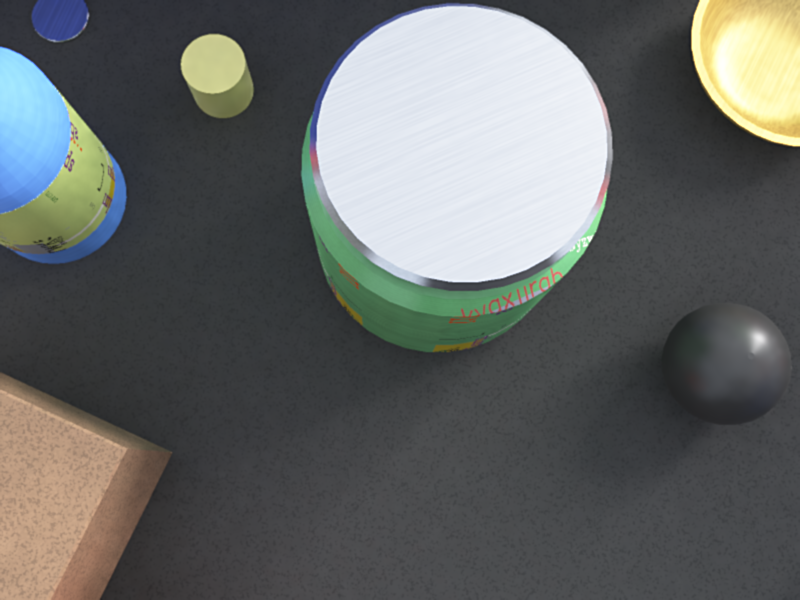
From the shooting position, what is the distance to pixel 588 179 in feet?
0.762

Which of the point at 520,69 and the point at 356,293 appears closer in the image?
the point at 520,69

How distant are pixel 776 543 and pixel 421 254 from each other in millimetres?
187

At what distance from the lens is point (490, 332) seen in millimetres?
292

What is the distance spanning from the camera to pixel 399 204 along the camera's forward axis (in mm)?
229

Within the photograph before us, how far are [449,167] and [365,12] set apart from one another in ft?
0.479

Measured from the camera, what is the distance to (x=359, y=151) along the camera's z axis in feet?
0.760

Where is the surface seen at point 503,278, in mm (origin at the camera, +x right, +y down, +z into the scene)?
(27, -6, 226)

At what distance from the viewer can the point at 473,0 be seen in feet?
1.157

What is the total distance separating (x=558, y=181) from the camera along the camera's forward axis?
0.760 feet

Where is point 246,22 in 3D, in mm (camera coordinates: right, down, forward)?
(-61, -111, 348)

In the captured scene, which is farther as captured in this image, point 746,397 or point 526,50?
point 746,397

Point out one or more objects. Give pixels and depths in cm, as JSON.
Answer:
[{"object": "coin", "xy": [60, 19], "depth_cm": 34.3}, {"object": "cylinder", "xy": [217, 75], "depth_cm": 31.9}]

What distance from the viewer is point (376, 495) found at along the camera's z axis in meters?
0.314

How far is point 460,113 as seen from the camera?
9.24 inches

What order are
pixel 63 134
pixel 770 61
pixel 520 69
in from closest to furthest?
pixel 520 69 < pixel 63 134 < pixel 770 61

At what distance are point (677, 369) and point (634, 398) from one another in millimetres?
31

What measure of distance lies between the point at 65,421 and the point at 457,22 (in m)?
0.161
